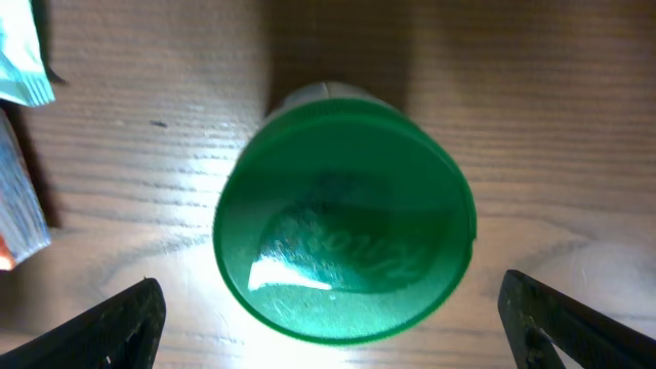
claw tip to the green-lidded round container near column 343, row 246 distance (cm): 2.2
